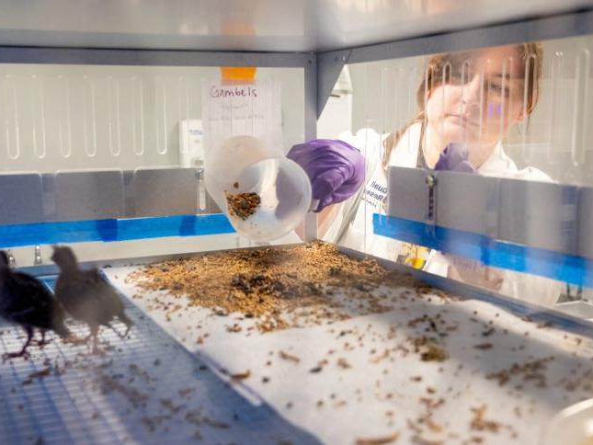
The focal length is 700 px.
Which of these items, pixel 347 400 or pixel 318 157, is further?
pixel 318 157

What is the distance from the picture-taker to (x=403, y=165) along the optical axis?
4.71 feet

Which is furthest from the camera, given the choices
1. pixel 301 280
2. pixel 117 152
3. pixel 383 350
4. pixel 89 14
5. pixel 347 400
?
pixel 117 152

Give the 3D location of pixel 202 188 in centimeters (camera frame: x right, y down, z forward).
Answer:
(-20, -8, 153)

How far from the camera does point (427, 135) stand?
138 centimetres

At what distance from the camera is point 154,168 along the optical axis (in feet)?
4.89

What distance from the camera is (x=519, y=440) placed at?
64cm

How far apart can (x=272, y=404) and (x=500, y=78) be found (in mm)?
764

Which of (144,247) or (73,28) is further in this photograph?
(144,247)

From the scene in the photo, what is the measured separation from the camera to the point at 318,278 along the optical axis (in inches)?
50.9

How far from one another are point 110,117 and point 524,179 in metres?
0.84

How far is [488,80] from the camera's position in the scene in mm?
1243

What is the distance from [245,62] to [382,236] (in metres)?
0.49

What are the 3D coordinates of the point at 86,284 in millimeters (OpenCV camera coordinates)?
(-262, 78, 875)

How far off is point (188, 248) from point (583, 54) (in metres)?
0.86

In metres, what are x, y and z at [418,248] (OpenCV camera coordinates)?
(0.24, 0.05, 1.36)

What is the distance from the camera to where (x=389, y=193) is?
1.45m

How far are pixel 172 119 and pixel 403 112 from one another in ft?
1.64

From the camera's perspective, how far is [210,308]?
1.10 metres

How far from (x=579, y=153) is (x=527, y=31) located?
210 mm

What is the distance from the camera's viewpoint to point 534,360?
843 mm

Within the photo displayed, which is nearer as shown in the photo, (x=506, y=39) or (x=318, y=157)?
(x=506, y=39)

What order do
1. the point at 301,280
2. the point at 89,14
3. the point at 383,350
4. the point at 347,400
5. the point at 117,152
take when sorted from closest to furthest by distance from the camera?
the point at 347,400, the point at 383,350, the point at 89,14, the point at 301,280, the point at 117,152
